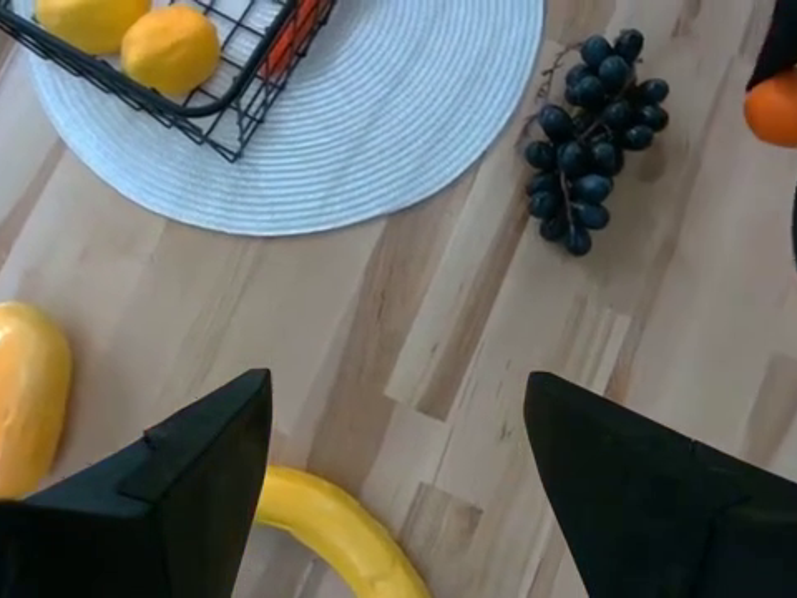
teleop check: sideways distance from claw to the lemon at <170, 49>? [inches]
left: 5.2 in
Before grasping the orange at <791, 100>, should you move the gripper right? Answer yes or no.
yes
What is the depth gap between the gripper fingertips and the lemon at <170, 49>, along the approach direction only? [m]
0.274 m
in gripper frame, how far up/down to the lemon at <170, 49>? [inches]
up: 3.6 in
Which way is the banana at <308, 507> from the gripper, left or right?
left
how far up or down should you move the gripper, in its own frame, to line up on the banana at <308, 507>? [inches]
down: 6.4 in
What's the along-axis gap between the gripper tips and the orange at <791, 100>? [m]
0.184 m
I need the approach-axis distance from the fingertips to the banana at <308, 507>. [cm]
15.5 cm
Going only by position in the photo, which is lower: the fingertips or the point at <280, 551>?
the point at <280, 551>
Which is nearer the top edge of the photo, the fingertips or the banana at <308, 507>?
the fingertips
